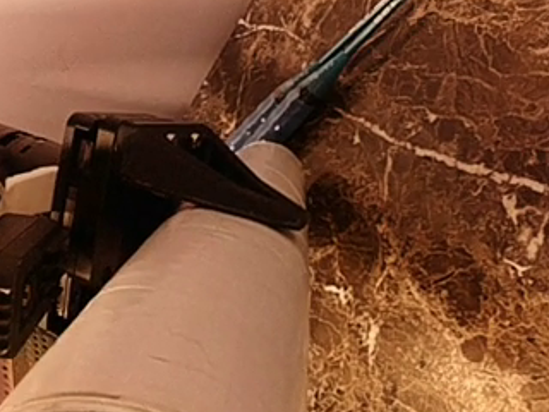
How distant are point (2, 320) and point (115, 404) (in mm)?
82

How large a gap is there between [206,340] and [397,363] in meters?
0.24

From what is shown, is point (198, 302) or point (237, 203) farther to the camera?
point (237, 203)

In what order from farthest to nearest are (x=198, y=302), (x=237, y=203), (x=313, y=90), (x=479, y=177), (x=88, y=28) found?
1. (x=88, y=28)
2. (x=313, y=90)
3. (x=479, y=177)
4. (x=237, y=203)
5. (x=198, y=302)

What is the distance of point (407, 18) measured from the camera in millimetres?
434

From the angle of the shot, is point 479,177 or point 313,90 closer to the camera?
point 479,177

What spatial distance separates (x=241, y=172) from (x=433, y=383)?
0.17 meters

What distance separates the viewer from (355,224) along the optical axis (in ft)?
1.35

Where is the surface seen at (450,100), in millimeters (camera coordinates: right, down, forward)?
(116, -71, 374)

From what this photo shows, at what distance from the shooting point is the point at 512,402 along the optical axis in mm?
275

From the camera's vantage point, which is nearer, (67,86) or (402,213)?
(402,213)

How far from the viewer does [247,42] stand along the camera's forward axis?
2.089ft

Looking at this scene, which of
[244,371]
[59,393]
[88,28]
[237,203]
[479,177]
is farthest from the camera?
[88,28]

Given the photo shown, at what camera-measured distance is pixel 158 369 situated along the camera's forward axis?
111 mm

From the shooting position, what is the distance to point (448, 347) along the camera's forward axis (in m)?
0.32

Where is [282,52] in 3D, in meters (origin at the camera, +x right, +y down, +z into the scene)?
(0.006, -0.152, 0.570)

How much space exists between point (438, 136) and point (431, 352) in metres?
0.14

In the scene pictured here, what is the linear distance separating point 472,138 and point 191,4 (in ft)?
1.45

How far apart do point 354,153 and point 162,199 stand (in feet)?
0.69

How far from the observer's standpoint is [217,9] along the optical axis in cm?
69.0

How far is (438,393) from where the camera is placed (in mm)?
314

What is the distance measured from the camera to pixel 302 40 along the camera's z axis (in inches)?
21.43

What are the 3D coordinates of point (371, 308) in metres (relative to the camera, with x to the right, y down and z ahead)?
(0.063, 0.067, 0.375)
